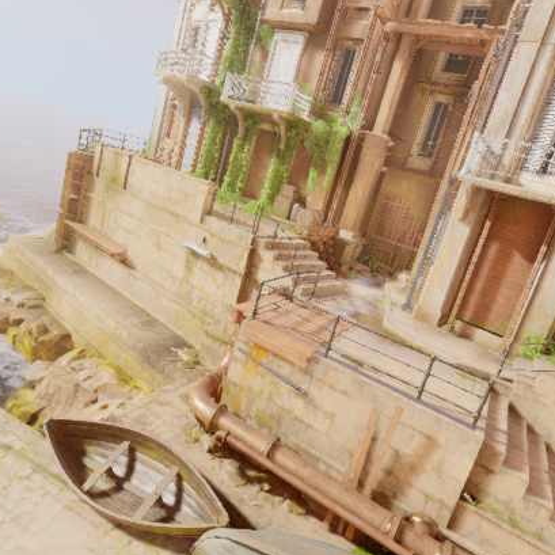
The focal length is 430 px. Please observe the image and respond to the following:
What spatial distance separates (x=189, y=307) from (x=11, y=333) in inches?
308

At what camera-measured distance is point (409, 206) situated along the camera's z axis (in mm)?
18816

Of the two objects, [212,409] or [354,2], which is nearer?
[212,409]

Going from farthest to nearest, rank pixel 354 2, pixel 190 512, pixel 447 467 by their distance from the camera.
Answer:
pixel 354 2 → pixel 190 512 → pixel 447 467

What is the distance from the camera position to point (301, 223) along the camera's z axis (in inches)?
687

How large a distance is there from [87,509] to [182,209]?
10.3 metres

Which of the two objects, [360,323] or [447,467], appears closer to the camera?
[447,467]

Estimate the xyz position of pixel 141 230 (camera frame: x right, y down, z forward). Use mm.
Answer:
(-5690, -2027, 17810)

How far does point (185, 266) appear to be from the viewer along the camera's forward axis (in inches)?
639

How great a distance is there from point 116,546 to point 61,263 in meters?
14.3

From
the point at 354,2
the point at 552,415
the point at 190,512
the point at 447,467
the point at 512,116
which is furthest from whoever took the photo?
the point at 354,2

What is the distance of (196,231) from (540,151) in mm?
11059

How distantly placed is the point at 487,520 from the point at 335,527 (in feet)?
10.0

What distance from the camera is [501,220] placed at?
41.9 feet

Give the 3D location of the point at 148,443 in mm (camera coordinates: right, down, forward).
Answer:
(-3089, 3904, 10424)

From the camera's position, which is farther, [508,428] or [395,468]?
[508,428]

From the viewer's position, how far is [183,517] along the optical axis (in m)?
9.44

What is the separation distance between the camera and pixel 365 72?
58.8 feet

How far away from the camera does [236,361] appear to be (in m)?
10.5

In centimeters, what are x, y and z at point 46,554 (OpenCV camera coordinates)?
(-439, 521, 832)

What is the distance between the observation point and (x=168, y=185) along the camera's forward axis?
1681cm

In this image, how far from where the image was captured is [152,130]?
25.6 metres

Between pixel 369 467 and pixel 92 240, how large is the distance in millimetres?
15598
